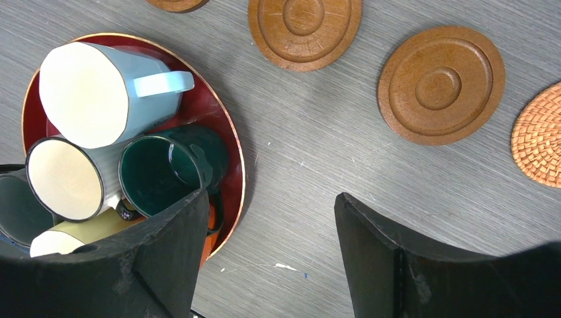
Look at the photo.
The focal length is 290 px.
The scene depth at the surface at column 253, row 46 is 300 mm.
Seen from the camera, the surface at column 182, row 164 lies at a depth of 334 mm.
Along the optical axis, the surface at column 392, row 79 is offset behind the surface at column 419, row 247 by 198 mm.
The surface at column 137, row 180 sits 289 mm from the camera.
When the surface at column 412, row 126 and the surface at column 362, row 277 are compared by distance to the camera, the closer is the surface at column 362, row 277.
